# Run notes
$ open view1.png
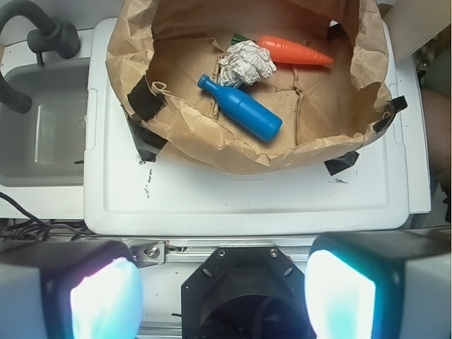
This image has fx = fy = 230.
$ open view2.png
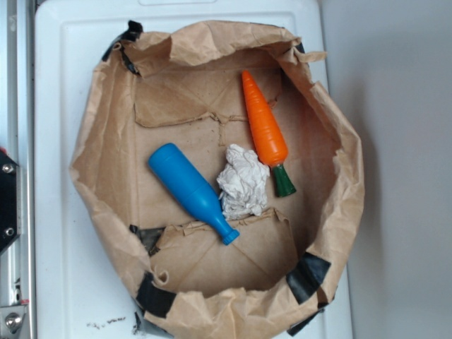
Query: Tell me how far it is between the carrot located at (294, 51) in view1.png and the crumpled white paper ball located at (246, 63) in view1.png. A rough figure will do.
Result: 7 centimeters.
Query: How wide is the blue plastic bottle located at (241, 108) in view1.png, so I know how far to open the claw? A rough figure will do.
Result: 3 centimeters.
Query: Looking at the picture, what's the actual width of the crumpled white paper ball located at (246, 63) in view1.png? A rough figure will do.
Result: 6 centimeters.
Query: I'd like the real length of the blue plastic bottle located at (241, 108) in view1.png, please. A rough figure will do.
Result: 11 centimeters.
